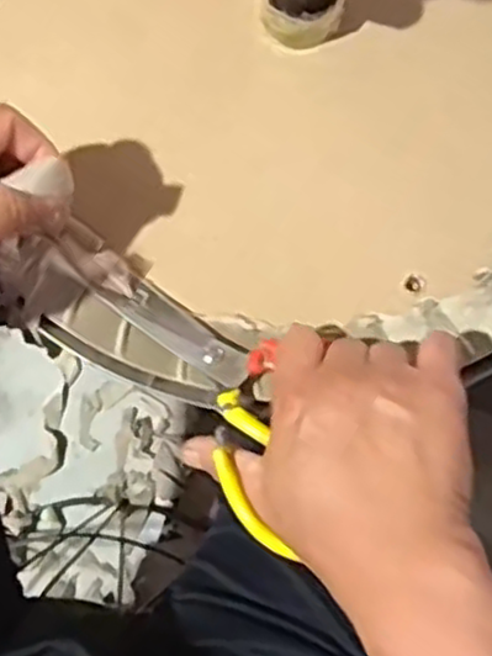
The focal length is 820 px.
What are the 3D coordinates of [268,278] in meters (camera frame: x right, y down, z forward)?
(0.012, -0.030, 0.472)

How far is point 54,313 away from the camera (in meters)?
0.461

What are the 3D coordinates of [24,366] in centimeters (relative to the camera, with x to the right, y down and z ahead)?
(-28.0, 4.6, 102.2)

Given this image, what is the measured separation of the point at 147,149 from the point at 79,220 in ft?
0.197

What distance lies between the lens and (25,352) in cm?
101.7

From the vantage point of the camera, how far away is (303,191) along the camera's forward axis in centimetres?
47.9

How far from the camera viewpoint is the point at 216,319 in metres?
0.463

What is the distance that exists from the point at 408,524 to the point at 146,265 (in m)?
0.205

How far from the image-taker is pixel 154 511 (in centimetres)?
99.5

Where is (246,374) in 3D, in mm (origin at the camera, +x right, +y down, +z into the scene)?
(-1, 23, 446)

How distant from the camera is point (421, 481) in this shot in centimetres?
36.6

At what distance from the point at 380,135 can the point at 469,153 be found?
0.173 ft

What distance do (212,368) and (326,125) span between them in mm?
161

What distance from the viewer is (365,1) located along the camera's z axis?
0.494m

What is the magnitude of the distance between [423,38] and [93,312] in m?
0.261

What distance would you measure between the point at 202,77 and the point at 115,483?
2.046 ft

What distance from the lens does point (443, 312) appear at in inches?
18.33

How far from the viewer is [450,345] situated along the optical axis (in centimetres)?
40.3
